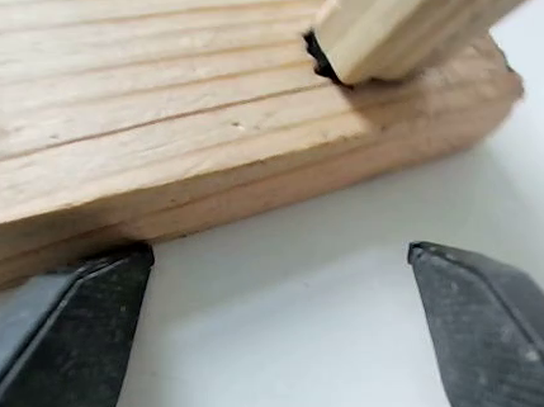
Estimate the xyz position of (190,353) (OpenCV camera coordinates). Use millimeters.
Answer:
(-20, 37, 93)

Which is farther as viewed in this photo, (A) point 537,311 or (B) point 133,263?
(B) point 133,263

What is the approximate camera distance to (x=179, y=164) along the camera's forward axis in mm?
84

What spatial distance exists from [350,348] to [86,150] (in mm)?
80

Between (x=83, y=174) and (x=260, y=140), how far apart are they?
38mm

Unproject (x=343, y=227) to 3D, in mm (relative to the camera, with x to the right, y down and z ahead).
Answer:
(22, 8, 119)

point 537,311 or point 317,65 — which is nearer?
point 537,311

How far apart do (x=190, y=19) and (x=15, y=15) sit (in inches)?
1.50

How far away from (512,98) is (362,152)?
63 mm

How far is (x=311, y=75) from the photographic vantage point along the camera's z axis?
0.345ft

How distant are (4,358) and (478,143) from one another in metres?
0.160

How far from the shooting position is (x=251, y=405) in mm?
90

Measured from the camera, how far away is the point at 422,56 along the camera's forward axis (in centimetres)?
9.8

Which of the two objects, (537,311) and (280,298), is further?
(280,298)

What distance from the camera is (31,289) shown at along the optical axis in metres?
0.069

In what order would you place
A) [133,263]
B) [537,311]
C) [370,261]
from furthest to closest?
[370,261] → [133,263] → [537,311]

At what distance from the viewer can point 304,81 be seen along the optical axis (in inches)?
4.08

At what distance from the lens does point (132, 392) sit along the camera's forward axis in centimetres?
8.6

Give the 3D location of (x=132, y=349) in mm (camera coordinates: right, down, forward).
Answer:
(-33, 34, 90)

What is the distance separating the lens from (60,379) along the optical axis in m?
0.061

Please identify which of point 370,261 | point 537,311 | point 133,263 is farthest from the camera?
point 370,261

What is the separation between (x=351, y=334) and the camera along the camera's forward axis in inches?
4.09
